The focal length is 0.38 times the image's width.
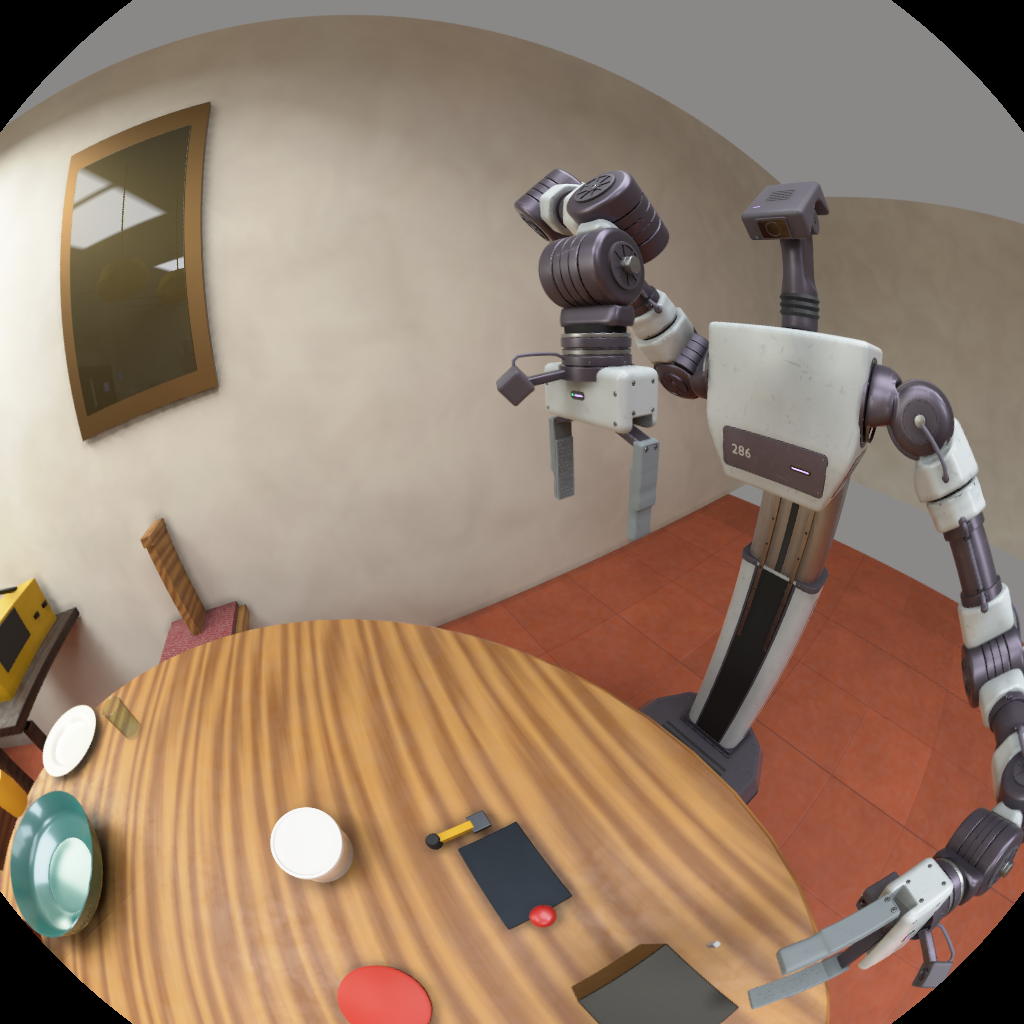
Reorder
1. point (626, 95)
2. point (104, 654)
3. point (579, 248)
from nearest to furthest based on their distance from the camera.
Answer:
point (579, 248)
point (104, 654)
point (626, 95)

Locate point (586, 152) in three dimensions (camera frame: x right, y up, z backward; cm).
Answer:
(38.9, 187.5, -135.4)

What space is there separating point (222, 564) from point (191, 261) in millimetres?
1196

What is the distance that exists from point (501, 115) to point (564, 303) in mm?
1832

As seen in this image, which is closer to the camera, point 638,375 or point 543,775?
point 638,375

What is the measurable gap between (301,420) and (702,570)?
2.28 metres

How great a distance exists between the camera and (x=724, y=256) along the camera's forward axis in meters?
2.09

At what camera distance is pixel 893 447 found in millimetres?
2568

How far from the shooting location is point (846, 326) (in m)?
2.63

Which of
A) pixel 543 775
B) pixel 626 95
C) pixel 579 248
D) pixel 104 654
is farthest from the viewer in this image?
pixel 626 95

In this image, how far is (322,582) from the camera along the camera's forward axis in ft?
5.06

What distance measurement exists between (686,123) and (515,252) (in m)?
2.01

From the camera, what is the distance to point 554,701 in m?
0.67

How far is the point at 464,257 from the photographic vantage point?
4.414 ft

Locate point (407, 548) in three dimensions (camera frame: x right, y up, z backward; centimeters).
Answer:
(-47.7, -16.7, -170.7)

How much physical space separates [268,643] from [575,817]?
2.729 feet

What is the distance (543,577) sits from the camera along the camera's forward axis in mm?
2219

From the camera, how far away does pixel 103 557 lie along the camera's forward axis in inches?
37.07

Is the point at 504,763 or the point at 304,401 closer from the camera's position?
the point at 504,763

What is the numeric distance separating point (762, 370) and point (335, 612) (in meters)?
1.80

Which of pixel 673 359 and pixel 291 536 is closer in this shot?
pixel 673 359

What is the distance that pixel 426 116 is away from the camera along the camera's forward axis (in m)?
0.97

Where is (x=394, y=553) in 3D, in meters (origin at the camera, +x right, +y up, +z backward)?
(-0.533, -0.188, -1.681)
